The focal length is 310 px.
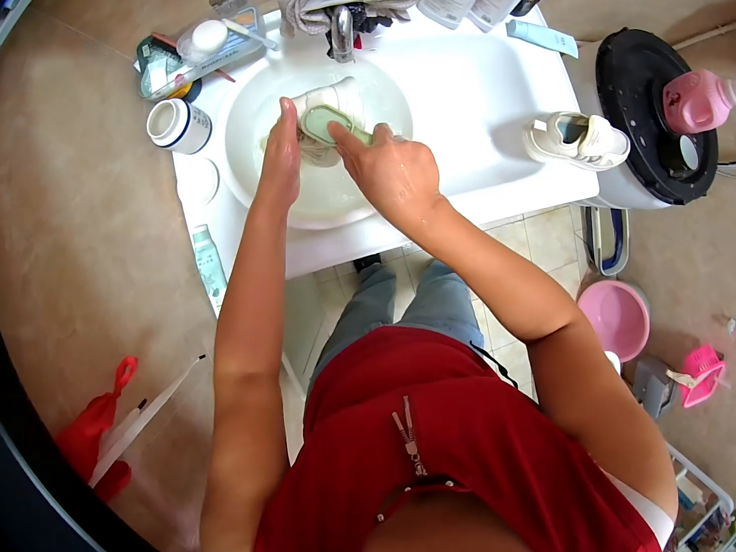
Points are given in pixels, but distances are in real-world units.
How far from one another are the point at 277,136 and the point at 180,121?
221 mm

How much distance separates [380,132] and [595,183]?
1.582ft

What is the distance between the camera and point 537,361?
0.312 metres

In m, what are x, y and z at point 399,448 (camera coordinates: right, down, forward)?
(0.024, 0.148, 0.234)

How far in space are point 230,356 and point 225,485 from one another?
0.148 meters

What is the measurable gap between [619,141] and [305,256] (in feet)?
2.157

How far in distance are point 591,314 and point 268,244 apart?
1668 mm

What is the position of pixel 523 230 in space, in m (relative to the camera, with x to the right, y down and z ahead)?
(0.717, -0.209, 1.291)

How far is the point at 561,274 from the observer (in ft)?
4.435

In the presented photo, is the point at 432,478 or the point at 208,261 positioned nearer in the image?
the point at 432,478

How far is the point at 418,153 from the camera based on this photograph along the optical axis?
0.291 meters

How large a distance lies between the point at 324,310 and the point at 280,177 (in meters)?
0.912

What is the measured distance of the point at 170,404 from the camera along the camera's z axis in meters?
0.340

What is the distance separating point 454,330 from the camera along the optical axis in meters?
0.586

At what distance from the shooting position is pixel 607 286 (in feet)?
4.185

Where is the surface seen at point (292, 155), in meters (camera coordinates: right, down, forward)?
(-0.088, -0.136, 0.326)

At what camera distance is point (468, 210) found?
0.530m

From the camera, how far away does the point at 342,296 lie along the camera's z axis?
128.2cm

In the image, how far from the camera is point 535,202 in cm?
50.7
